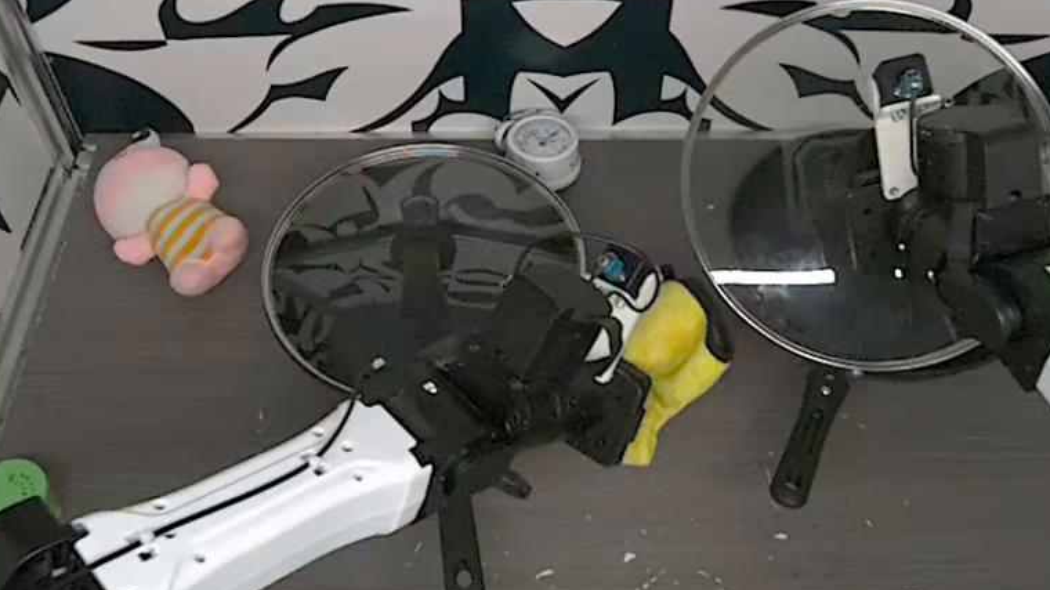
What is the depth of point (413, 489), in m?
0.56
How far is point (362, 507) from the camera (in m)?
0.53
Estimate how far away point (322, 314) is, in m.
1.19
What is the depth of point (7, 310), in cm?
113.8
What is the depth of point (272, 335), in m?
0.95
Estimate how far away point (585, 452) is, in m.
0.73
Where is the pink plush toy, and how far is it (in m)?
(160, 206), 1.080 m
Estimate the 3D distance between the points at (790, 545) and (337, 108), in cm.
70.4
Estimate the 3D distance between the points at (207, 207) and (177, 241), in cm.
5.0
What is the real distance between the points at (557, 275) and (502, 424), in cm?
9.9
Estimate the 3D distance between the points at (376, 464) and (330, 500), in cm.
3.1
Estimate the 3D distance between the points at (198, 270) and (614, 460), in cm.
52.4
